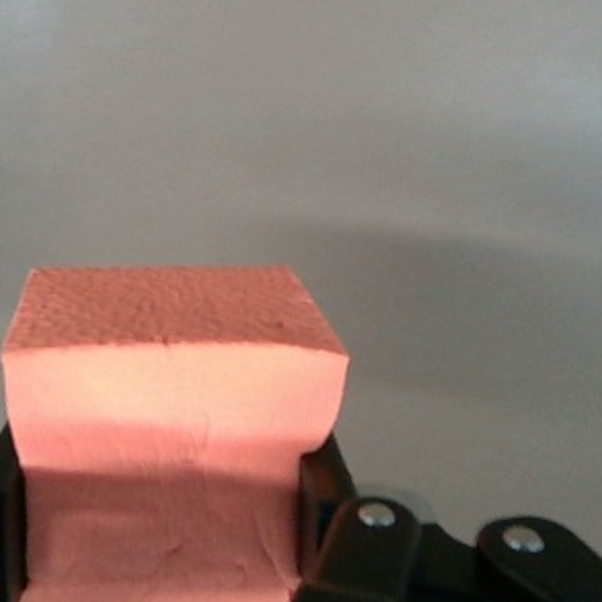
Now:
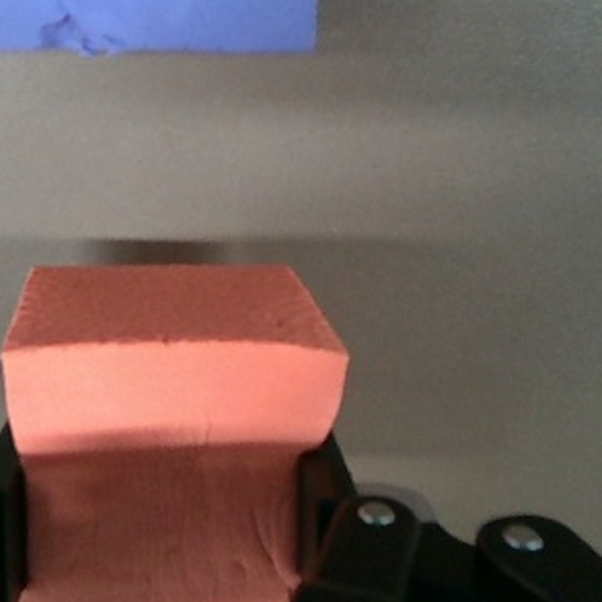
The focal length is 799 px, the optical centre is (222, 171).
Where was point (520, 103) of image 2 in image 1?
out of view
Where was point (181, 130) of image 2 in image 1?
out of view
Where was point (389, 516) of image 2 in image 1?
on the gripper
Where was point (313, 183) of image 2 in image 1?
out of view
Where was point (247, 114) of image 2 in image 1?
out of view
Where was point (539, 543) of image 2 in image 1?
on the gripper
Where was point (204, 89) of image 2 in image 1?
out of view
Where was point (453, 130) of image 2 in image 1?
out of view
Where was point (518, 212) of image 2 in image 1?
out of view
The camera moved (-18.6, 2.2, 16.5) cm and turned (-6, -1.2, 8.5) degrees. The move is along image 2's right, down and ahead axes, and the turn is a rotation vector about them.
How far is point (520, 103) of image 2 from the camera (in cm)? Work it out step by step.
In image 1: out of view, so can't triangulate
Estimated depth ≈ 20.7 cm
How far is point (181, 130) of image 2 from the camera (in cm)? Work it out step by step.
In image 1: out of view, so can't triangulate
Estimated depth ≈ 20.8 cm
